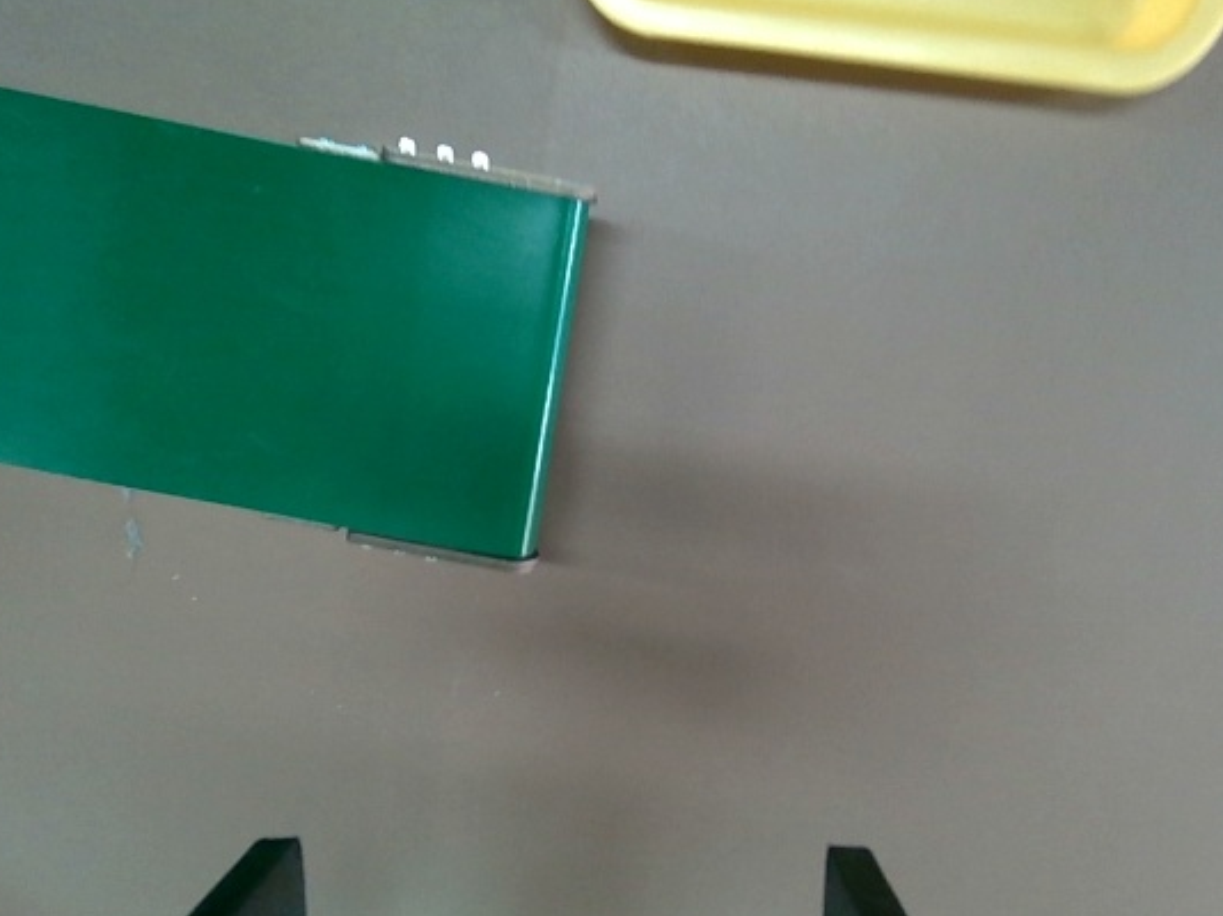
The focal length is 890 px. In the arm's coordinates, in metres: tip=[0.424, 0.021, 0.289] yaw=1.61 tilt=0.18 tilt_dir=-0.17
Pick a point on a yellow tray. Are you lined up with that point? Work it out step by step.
Yellow tray: at (1107, 42)
Spot straight below the gripper: (624, 496)
Offset right in the picture ≈ 0.206 m
Offset up in the picture ≈ 0.200 m
Picture right, in the arm's axes = (cos(yaw), sin(yaw)) = (cos(1.61), sin(1.61)) = (-0.039, 0.999)
Picture up, in the arm's axes = (-sin(yaw), cos(yaw)) = (-0.999, -0.039)
Move = offset right × picture right + offset up × picture up = 0.206 × (-0.039, 0.999) + 0.200 × (-0.999, -0.039) = (-0.208, 0.198) m
New position = tip + move = (0.424, 0.021) + (-0.208, 0.198) = (0.216, 0.219) m
Distance to move = √((-0.208)² + 0.198²) = 0.287 m
Lined up (within 0.02 m)? 0.287 ≥ 0.02, so no
